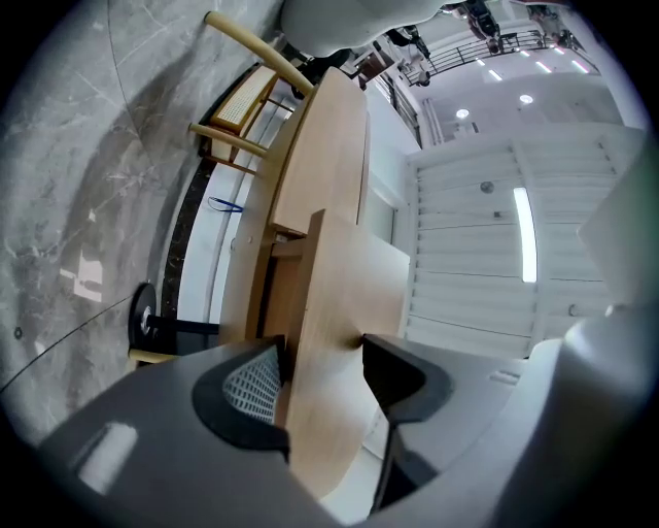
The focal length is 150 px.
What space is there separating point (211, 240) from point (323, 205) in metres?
0.903

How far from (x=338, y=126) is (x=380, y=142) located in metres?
2.432

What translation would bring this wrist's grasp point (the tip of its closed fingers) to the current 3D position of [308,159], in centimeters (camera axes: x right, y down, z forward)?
(-3.1, -18.0, 6.3)

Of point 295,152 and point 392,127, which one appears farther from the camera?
point 392,127

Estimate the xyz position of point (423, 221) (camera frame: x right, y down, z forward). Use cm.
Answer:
(169.6, -69.9, 243.3)

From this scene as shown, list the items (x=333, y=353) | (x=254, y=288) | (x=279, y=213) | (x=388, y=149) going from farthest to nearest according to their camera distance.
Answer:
(x=388, y=149)
(x=254, y=288)
(x=279, y=213)
(x=333, y=353)

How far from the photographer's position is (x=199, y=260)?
747 mm

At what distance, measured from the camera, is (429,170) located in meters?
2.429

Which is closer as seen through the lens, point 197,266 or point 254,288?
point 254,288

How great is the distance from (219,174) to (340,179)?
0.995 metres

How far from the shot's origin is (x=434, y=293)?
210.7cm

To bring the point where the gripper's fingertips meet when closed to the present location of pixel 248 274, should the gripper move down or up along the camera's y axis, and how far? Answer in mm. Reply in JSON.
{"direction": "up", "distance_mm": 34}

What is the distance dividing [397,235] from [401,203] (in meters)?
0.538

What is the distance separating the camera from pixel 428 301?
2.143 m

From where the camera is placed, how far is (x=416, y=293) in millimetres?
2327

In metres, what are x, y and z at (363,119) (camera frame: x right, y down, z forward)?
(0.074, -0.284, 0.243)

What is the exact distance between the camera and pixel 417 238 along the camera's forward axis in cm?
245.3

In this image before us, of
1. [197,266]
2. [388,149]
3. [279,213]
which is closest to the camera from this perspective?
[279,213]

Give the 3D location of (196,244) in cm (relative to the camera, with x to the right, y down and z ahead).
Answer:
(-74.5, -9.2, 73.4)

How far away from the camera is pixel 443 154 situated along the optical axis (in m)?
2.080

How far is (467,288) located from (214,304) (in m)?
2.812

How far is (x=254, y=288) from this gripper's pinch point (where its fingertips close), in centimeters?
12.1

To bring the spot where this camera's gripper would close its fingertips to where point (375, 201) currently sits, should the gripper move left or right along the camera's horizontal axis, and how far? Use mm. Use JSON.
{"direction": "right", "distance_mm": 699}

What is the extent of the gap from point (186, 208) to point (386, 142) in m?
2.715

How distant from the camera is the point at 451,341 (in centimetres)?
173.5

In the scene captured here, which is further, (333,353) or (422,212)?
(422,212)

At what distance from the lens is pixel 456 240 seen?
6.419ft
